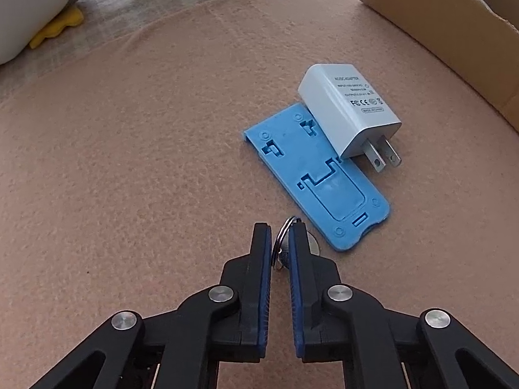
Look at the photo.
the white charger at pixel x=350, y=111 / the blue plastic stand at pixel x=317, y=174 distance (mm):
34
camera range to the box at pixel x=491, y=52 (mm):
166
physical length of the white charger at pixel x=350, y=111 (mm):
63
the blue plastic stand at pixel x=317, y=174 z distance from camera (mm):
147
